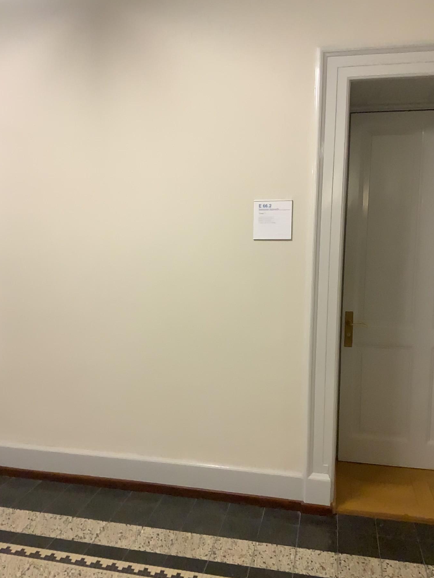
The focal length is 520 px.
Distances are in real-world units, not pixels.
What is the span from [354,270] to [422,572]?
68.8 inches

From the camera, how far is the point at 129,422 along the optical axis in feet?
10.3

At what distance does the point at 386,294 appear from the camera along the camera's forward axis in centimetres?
333

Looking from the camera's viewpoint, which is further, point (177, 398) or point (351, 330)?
point (351, 330)

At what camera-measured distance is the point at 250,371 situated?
295 centimetres

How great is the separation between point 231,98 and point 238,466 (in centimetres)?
208

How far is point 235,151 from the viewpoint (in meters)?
2.83

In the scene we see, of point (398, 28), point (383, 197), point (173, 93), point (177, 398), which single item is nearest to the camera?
point (398, 28)

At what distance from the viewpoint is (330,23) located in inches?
104

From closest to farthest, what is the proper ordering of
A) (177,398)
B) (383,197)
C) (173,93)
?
(173,93) < (177,398) < (383,197)

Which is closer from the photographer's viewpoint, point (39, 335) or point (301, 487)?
point (301, 487)

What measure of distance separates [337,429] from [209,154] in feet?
5.67

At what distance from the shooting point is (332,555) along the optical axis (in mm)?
2476

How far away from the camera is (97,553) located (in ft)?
8.15

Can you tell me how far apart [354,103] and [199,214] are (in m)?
1.14

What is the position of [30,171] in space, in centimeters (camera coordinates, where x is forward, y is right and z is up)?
(313, -113, 71)

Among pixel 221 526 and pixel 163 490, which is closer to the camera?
pixel 221 526

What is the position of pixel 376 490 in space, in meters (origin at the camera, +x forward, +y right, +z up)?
(3.05, 0.94, -1.19)

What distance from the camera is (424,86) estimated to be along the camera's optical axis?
2752 millimetres

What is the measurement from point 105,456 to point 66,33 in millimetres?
2525

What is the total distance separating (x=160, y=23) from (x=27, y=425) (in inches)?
101

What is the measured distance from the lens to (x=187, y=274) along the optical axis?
2.97m

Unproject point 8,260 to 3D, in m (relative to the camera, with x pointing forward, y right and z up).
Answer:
(3.23, -1.30, 0.18)
